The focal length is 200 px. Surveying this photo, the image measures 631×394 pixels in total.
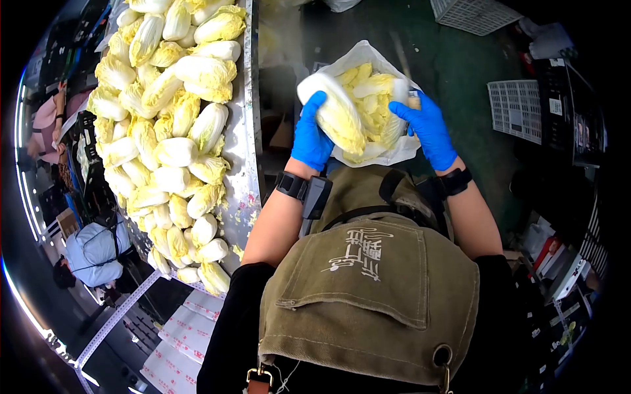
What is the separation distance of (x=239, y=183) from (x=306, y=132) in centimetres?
31.3

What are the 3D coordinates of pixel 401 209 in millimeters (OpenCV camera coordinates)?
(169, 20, 326)

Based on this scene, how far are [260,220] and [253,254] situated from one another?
62 mm

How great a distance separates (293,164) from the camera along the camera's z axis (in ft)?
1.109

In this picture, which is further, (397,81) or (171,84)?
(171,84)

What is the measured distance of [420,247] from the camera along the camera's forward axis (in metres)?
0.193

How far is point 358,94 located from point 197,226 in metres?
0.652

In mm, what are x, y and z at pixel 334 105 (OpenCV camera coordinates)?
(44, -140, 282)

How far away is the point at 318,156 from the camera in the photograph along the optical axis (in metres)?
0.329

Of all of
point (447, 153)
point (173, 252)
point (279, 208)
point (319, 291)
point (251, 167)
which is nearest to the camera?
point (319, 291)

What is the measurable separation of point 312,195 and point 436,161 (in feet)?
0.690

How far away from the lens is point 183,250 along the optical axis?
0.577 m

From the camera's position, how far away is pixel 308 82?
0.280 metres

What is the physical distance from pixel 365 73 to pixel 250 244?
0.542 m

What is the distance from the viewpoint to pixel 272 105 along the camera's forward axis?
0.744 m

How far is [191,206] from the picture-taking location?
546 mm

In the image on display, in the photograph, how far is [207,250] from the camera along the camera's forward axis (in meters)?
0.622

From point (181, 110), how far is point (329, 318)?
0.545 m

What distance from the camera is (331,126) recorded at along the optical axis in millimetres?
303

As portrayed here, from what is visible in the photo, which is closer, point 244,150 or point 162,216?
point 244,150

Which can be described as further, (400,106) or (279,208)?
(279,208)

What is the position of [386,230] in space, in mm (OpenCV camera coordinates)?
(98, 40, 228)

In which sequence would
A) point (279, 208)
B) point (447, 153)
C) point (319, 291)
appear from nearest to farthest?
point (319, 291), point (447, 153), point (279, 208)
